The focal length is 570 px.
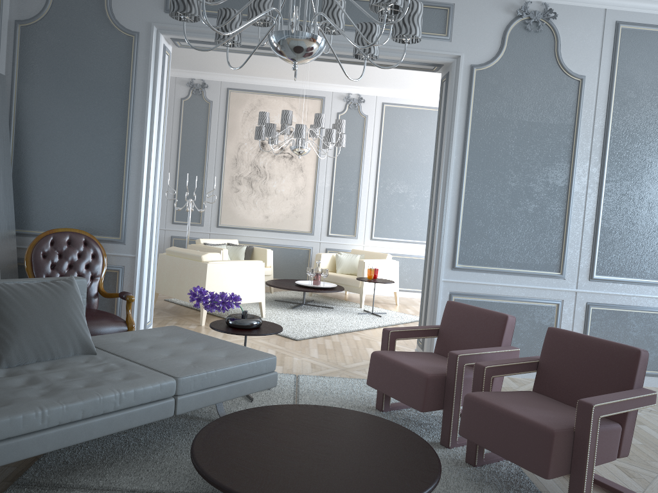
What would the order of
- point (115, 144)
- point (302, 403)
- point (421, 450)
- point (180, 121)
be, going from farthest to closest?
1. point (180, 121)
2. point (115, 144)
3. point (302, 403)
4. point (421, 450)

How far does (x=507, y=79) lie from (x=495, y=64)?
0.13 metres

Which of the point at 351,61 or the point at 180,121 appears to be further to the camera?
the point at 180,121

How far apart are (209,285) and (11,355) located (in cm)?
277

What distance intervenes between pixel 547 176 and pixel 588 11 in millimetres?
1180

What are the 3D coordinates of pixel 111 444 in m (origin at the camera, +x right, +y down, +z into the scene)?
(-0.93, 0.89, 2.43)

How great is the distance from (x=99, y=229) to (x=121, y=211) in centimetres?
19

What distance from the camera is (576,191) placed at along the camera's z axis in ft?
13.3

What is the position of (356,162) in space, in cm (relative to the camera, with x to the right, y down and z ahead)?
(36, -99, 761)

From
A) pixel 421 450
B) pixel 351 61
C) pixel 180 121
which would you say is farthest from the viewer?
pixel 180 121

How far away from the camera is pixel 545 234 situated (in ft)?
13.3

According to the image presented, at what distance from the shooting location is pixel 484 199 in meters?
4.03

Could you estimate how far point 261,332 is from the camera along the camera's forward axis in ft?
10.2

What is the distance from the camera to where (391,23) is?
2133 mm

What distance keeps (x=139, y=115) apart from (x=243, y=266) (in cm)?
182

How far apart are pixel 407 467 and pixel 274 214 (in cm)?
584

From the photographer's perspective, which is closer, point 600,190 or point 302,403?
point 302,403

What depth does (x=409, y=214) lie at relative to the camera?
7676 mm

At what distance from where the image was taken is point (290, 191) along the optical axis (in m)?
7.58

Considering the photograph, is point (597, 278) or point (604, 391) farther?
point (597, 278)

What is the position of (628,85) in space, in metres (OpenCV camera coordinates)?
(2.12, -1.07, 4.04)

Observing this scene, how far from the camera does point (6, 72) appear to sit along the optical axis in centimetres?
383

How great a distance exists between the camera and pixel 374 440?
2.14 metres
